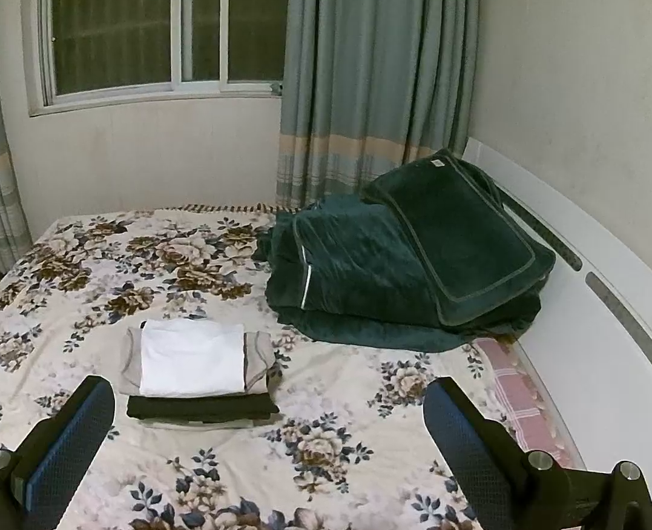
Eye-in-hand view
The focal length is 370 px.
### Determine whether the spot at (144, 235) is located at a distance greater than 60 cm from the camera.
Yes.

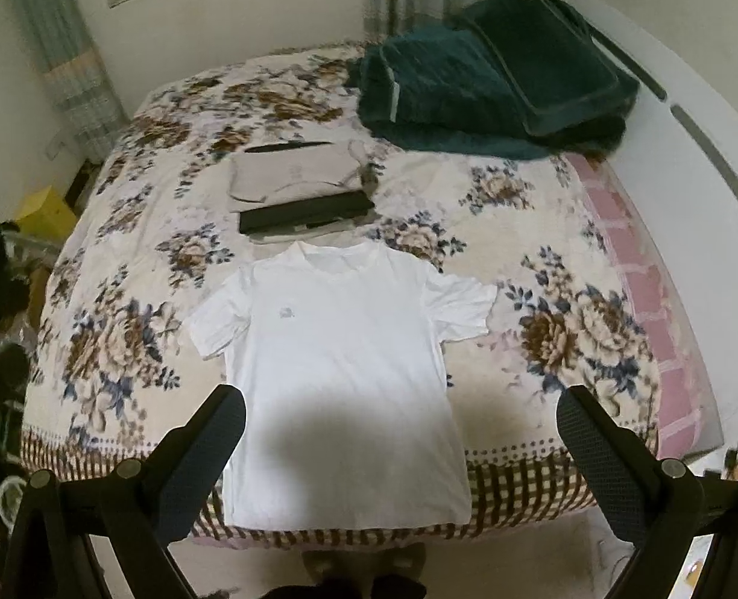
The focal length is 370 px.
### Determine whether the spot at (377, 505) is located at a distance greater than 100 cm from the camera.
No.

